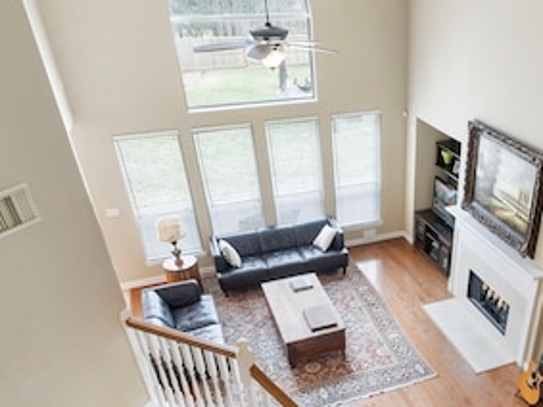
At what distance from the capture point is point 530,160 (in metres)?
4.90

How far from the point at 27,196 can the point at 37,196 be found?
7 cm

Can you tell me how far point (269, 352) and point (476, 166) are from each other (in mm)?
3563

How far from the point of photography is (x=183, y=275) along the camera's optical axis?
7.97 m

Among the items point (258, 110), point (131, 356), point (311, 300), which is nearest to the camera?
point (131, 356)

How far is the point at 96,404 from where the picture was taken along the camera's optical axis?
399 cm

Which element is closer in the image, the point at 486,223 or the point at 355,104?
the point at 486,223

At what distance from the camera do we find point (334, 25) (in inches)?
306

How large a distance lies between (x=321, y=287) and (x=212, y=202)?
7.88 feet

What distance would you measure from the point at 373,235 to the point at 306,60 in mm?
3093

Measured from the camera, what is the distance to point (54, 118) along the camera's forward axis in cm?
377

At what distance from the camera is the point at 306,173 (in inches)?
342

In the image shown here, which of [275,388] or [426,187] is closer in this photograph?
[275,388]

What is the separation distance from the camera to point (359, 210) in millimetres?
8938

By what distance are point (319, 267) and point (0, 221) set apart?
5.16 meters

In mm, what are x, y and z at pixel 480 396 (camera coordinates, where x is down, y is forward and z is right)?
(2175, 5120, 2362)

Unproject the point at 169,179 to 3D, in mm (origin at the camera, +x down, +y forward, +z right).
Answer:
(-291, 8277, -1390)

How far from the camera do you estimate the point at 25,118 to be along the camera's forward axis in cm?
362

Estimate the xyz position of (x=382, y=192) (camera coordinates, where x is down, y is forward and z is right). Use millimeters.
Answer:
(-176, 8779, 2007)

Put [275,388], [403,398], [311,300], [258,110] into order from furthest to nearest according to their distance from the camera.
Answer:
1. [258,110]
2. [311,300]
3. [403,398]
4. [275,388]

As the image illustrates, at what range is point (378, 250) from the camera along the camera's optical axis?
28.4 feet

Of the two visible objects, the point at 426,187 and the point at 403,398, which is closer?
the point at 403,398

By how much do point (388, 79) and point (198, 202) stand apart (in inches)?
140
